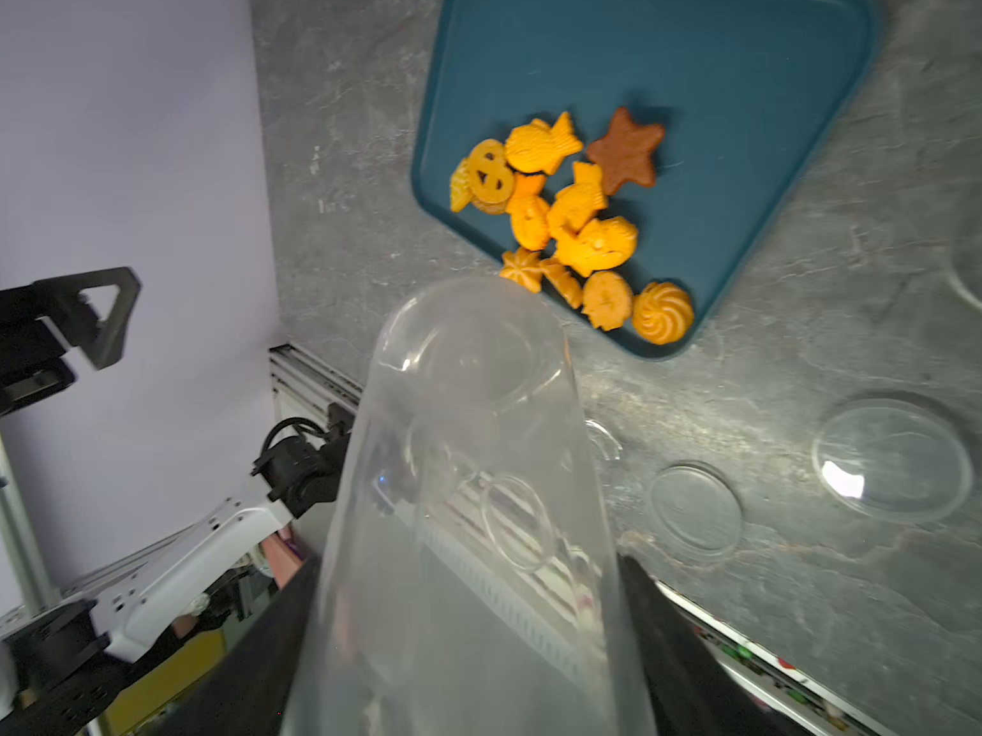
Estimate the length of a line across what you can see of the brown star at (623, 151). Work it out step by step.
True size ≈ 4.2 cm
Edges: (589, 145), (650, 157)
Size in the image = √((650 - 589)² + (157 - 145)²) = 62 px
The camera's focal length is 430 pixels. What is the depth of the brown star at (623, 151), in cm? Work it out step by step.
Depth = focal length × true size / size in the image = 430 × 4.2 / 62 = 29.1 cm
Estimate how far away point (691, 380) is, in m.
0.311
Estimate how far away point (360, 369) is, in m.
0.614
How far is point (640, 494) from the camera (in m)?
0.359
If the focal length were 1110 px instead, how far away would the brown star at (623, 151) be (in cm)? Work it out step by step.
Depth = focal length × true size / size in the image = 1110 × 4.2 / 62 = 75.2 cm
